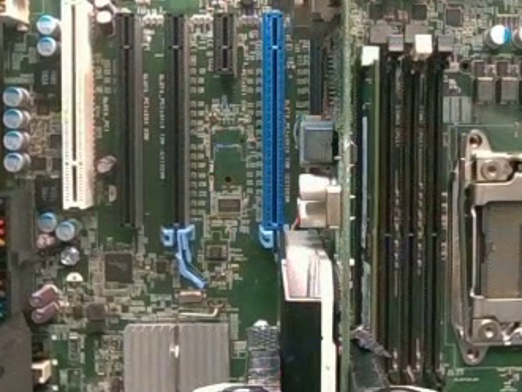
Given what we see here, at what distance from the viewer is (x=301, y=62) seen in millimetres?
264

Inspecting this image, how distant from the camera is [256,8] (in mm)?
262

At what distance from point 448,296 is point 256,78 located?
4.96 inches

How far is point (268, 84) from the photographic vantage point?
25.9cm

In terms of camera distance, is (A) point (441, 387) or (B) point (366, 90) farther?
(A) point (441, 387)

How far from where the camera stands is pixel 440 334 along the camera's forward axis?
0.273m

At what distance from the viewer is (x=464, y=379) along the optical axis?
0.278 metres

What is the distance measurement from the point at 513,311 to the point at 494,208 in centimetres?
4.6

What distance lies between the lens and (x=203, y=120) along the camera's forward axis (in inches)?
10.53

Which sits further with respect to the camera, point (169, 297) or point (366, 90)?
point (169, 297)

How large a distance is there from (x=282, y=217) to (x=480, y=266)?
89 mm

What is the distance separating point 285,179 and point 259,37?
0.203 feet

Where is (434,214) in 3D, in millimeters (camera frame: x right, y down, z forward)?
(75, 8, 267)

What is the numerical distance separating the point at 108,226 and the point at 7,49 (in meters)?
0.087

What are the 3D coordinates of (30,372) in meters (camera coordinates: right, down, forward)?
(-0.091, 0.070, 0.254)

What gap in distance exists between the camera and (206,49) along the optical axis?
10.41 inches

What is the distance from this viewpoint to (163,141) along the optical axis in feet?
0.876

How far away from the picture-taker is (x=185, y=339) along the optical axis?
0.893 ft

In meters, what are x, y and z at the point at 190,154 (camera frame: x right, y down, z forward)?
(-0.030, -0.018, 0.269)

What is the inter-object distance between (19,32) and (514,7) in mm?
213
